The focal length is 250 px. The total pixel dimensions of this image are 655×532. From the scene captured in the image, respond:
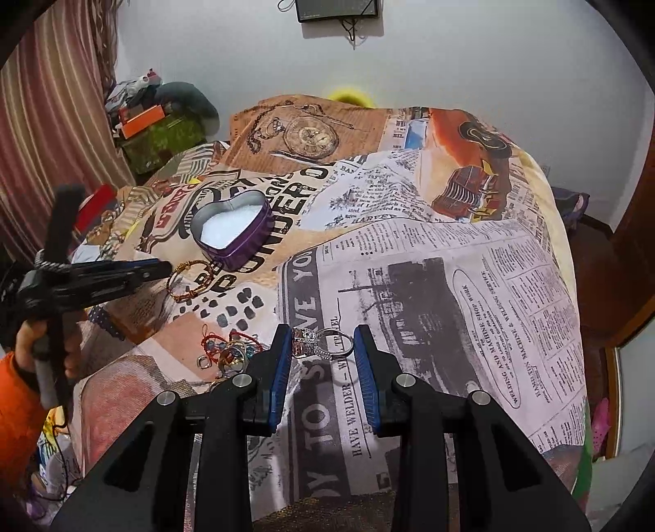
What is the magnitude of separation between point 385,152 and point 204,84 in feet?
5.181

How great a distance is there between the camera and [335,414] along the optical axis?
0.127 m

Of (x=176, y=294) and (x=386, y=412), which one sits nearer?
(x=386, y=412)

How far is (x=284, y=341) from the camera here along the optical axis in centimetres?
10.4

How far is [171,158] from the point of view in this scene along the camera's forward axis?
3.318ft

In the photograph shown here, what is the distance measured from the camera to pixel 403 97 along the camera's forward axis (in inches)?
41.02

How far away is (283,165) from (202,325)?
41.9 centimetres

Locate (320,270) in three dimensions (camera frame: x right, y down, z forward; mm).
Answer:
(1, 0, 201)

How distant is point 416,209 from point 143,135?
162.2cm

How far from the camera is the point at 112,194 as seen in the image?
0.892 m

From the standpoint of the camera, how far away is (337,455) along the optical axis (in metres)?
0.106

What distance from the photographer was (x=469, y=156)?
42.4 cm

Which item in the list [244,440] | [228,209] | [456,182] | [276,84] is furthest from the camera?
[276,84]

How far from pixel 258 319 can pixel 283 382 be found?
0.319 ft

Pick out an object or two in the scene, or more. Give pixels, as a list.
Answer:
- orange sleeve [17, 416]
- silver stone ring [328, 346]

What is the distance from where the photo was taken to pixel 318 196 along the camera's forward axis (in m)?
0.316

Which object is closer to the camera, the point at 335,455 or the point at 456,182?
the point at 335,455

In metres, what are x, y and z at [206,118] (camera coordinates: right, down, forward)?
(-0.783, -1.060, 1.401)
